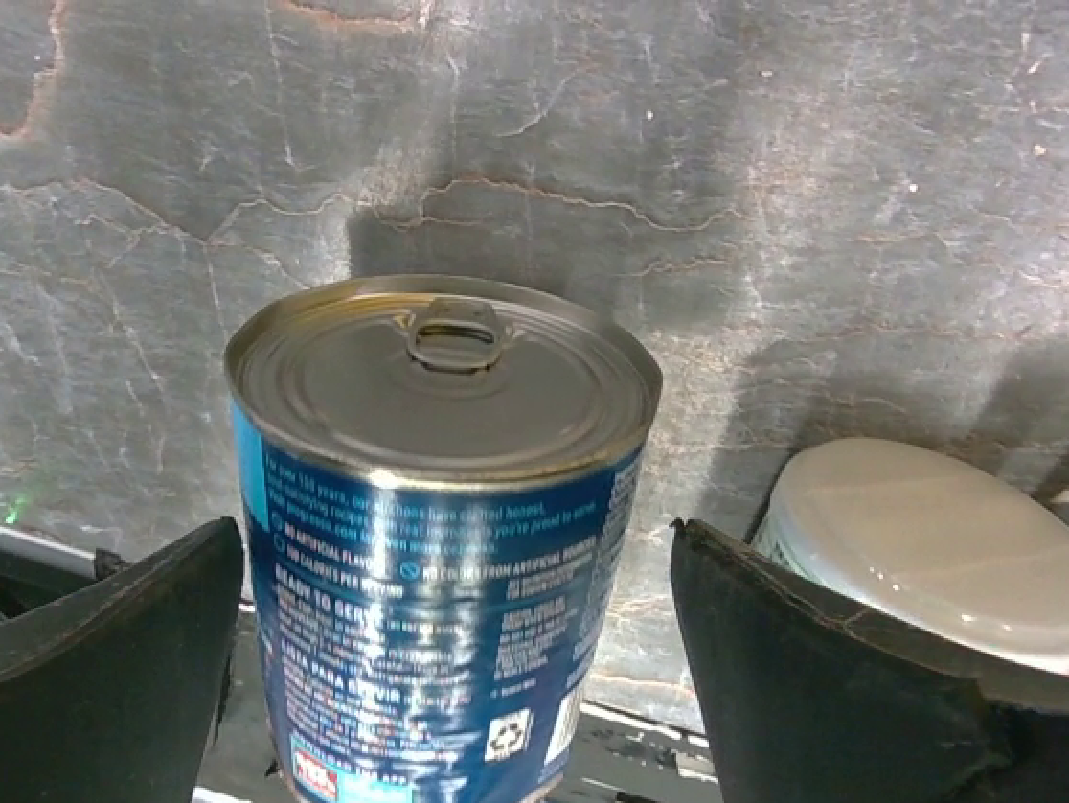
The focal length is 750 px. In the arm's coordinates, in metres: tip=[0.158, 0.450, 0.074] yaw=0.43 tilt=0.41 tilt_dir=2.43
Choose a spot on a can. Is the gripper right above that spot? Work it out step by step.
Can: at (439, 432)
Where the gripper would land: (454, 546)
Error right in the picture ≈ -0.001 m
Error up in the picture ≈ 0.030 m
Picture right, in the arm's axes = (cos(yaw), sin(yaw)) = (cos(0.43), sin(0.43)) = (0.909, 0.417)
Picture up, in the arm's axes = (-sin(yaw), cos(yaw)) = (-0.417, 0.909)
Move = error right × picture right + error up × picture up = -0.001 × (0.909, 0.417) + 0.030 × (-0.417, 0.909) = (-0.013, 0.027) m
New position = tip + move = (0.158, 0.450) + (-0.013, 0.027) = (0.145, 0.477) m
Length of the move = √((-0.013)² + 0.027²) = 0.030 m
Lined up (within 0.02 m)? 0.030 ≥ 0.02, so no
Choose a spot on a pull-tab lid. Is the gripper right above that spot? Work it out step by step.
Pull-tab lid: at (428, 378)
Where the gripper would land: (454, 546)
Error right in the picture ≈ -0.007 m
Error up in the picture ≈ 0.031 m
Picture right, in the arm's axes = (cos(yaw), sin(yaw)) = (cos(0.43), sin(0.43)) = (0.909, 0.417)
Picture up, in the arm's axes = (-sin(yaw), cos(yaw)) = (-0.417, 0.909)
Move = error right × picture right + error up × picture up = -0.007 × (0.909, 0.417) + 0.031 × (-0.417, 0.909) = (-0.019, 0.025) m
New position = tip + move = (0.158, 0.450) + (-0.019, 0.025) = (0.139, 0.475) m
Length of the move = √((-0.019)² + 0.025²) = 0.031 m
Lined up (within 0.02 m)? 0.031 ≥ 0.02, so no
